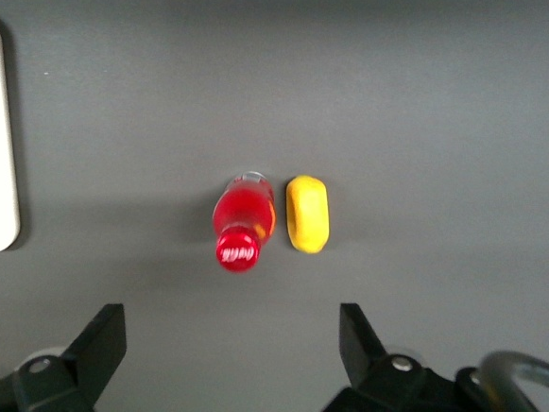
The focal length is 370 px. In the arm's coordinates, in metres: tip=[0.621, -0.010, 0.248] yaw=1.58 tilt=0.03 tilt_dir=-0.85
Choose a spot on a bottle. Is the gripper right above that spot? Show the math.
Bottle: at (245, 213)
Going straight down, the gripper lands at: (238, 255)
Offset right in the picture ≈ 0.003 m
Offset up in the picture ≈ 0.018 m
Picture right, in the arm's axes = (cos(yaw), sin(yaw)) = (cos(1.58), sin(1.58)) = (-0.009, 1.000)
Picture up, in the arm's axes = (-sin(yaw), cos(yaw)) = (-1.000, -0.009)
Move = offset right × picture right + offset up × picture up = 0.003 × (-0.009, 1.000) + 0.018 × (-1.000, -0.009) = (-0.018, 0.003) m
Goal = tip + move = (0.621, -0.010) + (-0.018, 0.003) = (0.603, -0.007) m
Length of the move = √((-0.018)² + 0.003²) = 0.018 m
Lined up (within 0.02 m)? 0.018 < 0.02, so yes
